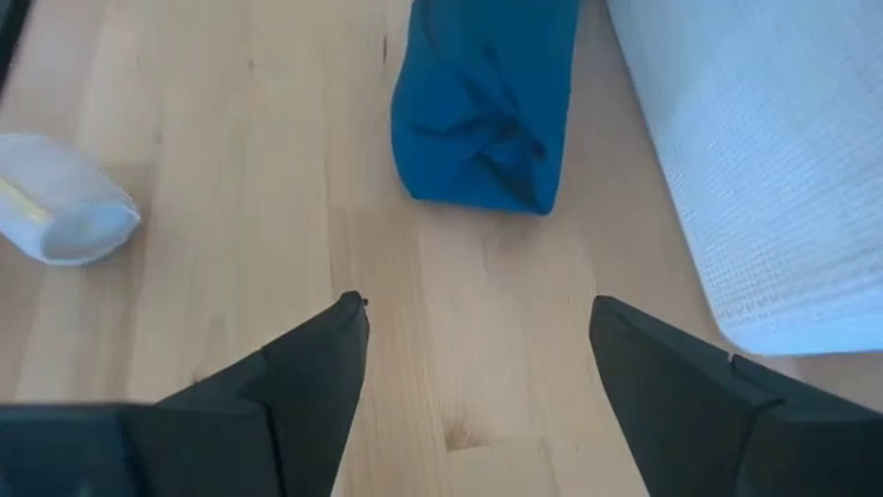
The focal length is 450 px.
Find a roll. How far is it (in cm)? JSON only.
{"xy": [62, 200], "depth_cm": 19.6}
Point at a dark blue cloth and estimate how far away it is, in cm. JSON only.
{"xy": [482, 102], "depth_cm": 20.8}
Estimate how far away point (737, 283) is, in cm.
22.2
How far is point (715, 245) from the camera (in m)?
0.237
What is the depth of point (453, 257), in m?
0.242
